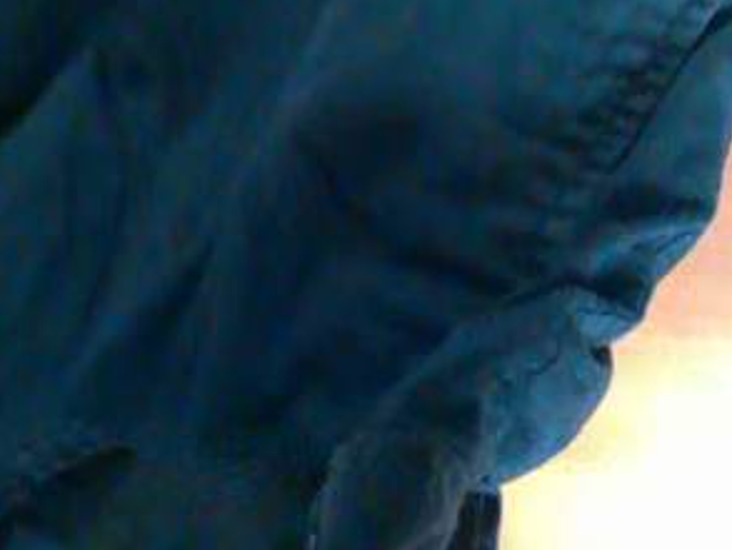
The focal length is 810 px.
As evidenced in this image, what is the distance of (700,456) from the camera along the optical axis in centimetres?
35.9

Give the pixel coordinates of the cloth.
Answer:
(291, 163)

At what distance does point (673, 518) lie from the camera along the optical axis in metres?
0.368

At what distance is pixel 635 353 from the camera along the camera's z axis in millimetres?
361

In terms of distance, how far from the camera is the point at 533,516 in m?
0.387

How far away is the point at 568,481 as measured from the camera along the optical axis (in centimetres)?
37.9
